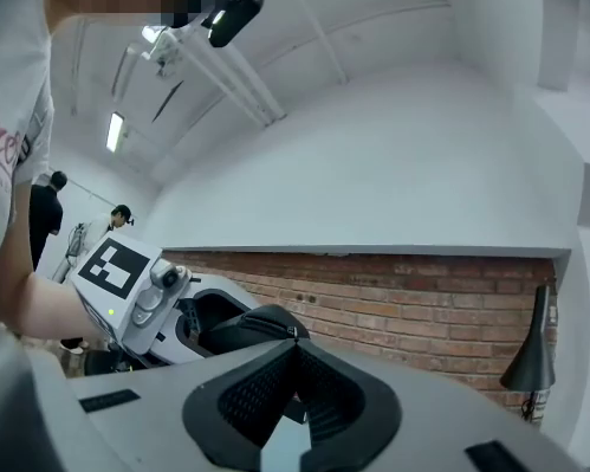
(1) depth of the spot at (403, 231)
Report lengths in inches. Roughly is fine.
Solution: approx. 24 in
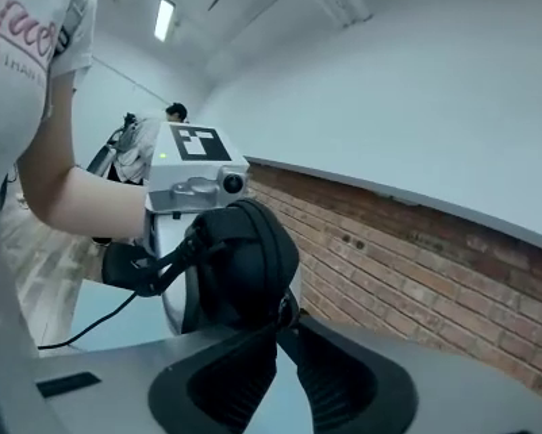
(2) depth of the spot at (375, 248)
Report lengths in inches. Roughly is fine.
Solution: approx. 29 in
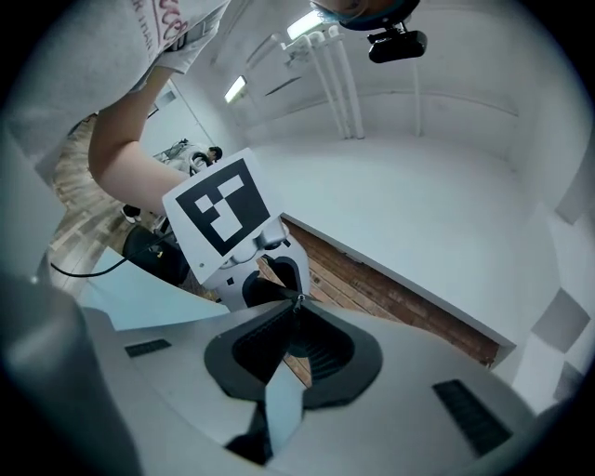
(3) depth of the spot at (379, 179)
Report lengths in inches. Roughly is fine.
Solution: approx. 36 in
